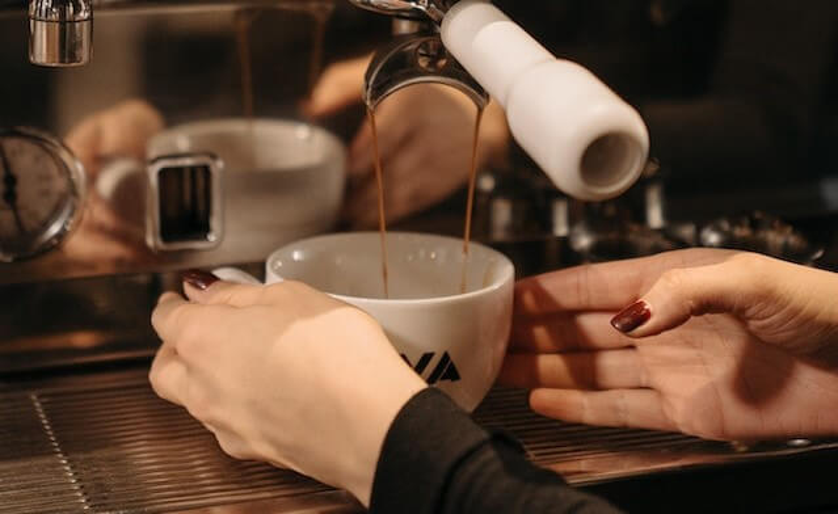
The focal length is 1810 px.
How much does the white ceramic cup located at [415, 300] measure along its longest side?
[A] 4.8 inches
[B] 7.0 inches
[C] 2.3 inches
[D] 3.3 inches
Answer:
A
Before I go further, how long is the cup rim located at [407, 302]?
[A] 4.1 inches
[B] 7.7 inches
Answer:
A
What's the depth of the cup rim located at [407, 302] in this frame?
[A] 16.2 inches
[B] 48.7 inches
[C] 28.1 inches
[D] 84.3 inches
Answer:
C
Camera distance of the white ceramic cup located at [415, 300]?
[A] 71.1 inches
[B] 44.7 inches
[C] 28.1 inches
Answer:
C
